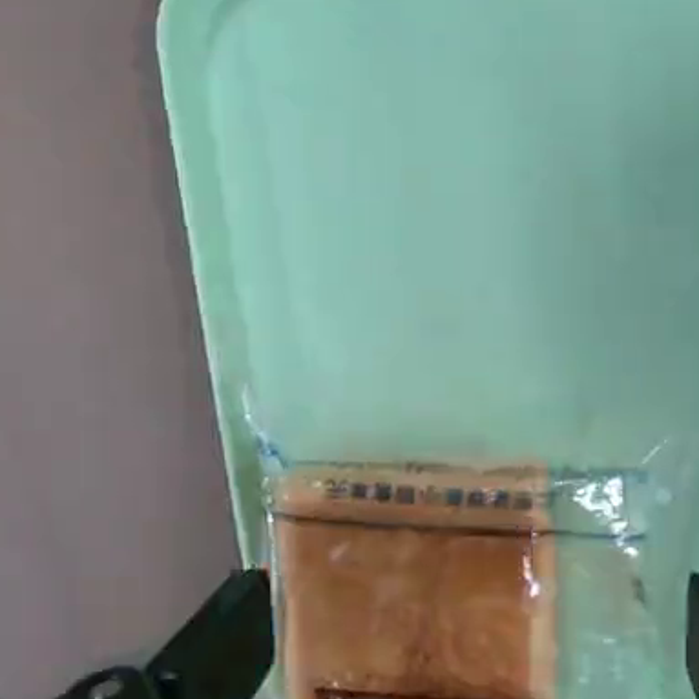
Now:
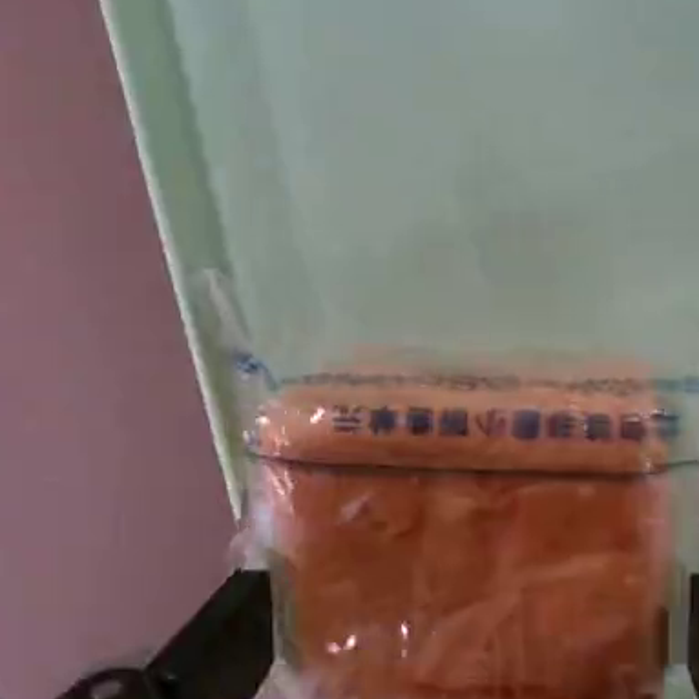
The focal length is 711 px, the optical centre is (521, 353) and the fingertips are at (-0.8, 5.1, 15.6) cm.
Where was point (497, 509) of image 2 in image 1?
[434, 554]
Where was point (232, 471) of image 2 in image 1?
[239, 498]
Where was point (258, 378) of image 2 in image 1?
[275, 460]
